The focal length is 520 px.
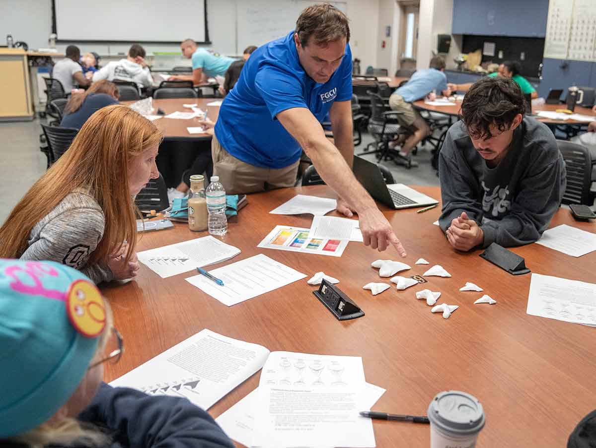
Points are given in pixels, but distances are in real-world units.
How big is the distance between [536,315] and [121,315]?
1147 millimetres

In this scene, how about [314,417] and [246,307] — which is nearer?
[314,417]

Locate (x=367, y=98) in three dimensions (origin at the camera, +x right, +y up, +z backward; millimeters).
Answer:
(1027, 1850, -7723)

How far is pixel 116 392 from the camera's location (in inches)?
39.7

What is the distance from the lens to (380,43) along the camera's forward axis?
12055 mm

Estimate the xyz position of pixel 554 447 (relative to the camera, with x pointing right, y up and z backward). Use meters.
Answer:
(0.48, -0.42, -0.98)

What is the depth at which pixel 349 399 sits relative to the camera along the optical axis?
3.65ft

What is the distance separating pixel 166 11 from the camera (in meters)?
10.6

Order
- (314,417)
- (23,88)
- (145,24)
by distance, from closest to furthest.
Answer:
(314,417), (23,88), (145,24)

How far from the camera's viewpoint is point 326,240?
77.8 inches

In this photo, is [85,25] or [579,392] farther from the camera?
[85,25]

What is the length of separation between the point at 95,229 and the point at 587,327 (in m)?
1.36

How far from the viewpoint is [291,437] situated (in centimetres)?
101

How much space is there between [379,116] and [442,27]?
4792 millimetres

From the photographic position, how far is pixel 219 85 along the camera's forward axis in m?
6.94

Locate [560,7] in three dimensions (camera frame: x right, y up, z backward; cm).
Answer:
(381, 315, -761)

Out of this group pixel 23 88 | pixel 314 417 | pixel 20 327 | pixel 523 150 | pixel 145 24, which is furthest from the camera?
pixel 145 24

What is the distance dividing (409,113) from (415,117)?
0.36ft

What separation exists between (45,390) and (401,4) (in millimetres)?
12073

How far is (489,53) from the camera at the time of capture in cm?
961

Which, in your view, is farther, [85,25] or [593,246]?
[85,25]

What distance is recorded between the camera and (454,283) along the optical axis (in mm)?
1640

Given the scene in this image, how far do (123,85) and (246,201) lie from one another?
5016 millimetres
